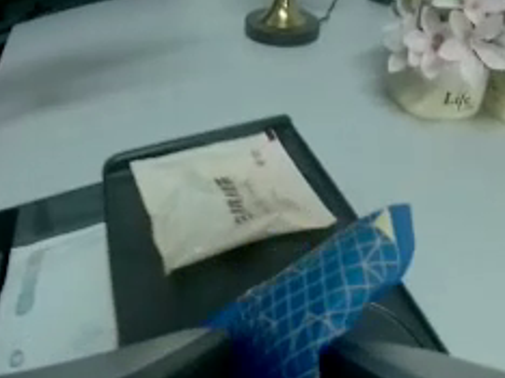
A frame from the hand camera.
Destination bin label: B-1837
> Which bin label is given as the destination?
The destination bin label is B-1837.
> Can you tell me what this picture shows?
A gripper is at a shiny blue patterned packet over a dark tray holding a pale packet, with another pale packet to the left and pink-white flowers in a pot on the white table behind.
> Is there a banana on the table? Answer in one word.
No
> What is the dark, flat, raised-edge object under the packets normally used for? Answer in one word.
Holding
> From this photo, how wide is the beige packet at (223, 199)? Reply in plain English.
The true width of the beige packet at (223, 199) is 9.4 centimeters.
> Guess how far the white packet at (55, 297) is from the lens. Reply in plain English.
The z-distance from the camera to the white packet at (55, 297) is 18.0 centimeters.
